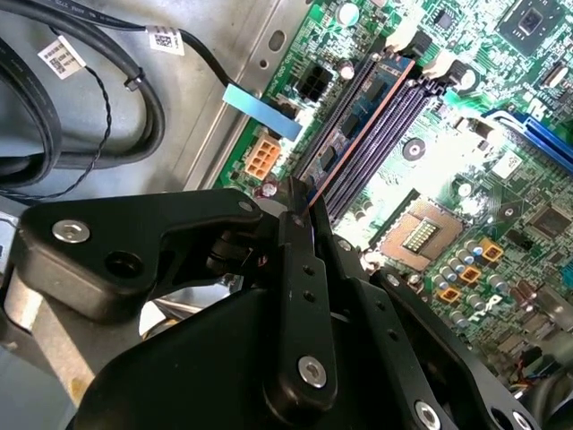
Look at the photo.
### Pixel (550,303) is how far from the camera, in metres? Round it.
0.23 metres

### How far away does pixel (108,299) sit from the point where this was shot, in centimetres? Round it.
6 centimetres

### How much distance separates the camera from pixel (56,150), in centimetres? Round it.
15 centimetres

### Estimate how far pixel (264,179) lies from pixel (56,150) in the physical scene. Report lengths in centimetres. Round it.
9 centimetres

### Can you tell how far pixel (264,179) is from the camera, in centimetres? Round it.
17 centimetres

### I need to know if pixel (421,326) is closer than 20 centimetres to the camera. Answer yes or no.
Yes

